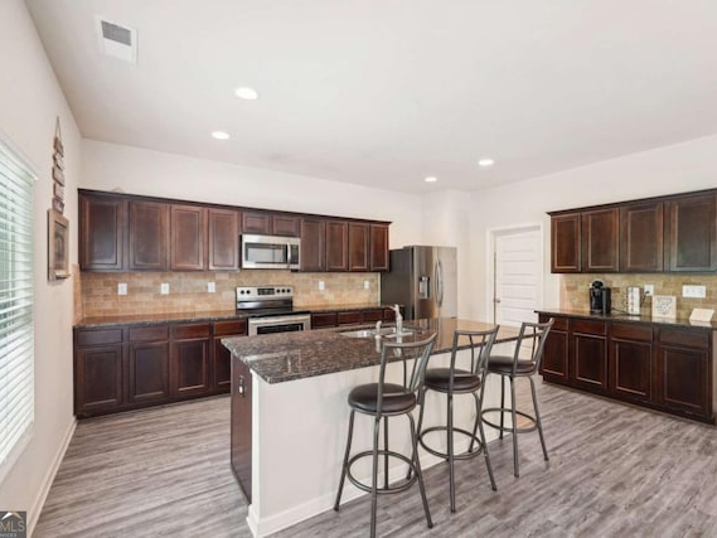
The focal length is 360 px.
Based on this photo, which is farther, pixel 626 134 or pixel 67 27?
pixel 626 134

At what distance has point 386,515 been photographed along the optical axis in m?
2.07

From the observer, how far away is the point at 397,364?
2.49m

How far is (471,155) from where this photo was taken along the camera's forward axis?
430cm

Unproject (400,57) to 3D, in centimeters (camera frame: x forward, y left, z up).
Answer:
(234, -26, 136)

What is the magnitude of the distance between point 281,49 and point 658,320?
14.0 feet

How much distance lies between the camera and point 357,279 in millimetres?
5822

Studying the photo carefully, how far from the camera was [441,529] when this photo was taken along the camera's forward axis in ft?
6.50

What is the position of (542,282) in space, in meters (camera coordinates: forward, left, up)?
(5.21, -2.59, -0.20)

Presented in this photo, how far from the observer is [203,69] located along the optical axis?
2464 mm

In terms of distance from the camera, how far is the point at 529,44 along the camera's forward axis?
2.23 metres

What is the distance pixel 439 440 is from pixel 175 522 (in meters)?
1.79

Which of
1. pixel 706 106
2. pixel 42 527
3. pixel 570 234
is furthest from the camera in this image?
pixel 570 234

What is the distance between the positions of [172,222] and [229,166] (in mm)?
1138

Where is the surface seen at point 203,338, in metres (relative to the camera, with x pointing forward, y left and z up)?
(3.85, 1.67, -0.74)

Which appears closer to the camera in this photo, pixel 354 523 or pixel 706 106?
pixel 354 523

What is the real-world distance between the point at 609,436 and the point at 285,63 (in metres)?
3.90

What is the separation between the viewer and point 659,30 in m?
2.13

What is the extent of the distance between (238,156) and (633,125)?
4.12 m

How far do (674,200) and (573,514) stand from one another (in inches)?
131

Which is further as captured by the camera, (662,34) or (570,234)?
(570,234)

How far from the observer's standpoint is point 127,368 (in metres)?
3.46

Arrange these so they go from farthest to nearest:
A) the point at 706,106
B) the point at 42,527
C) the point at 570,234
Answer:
the point at 570,234, the point at 706,106, the point at 42,527
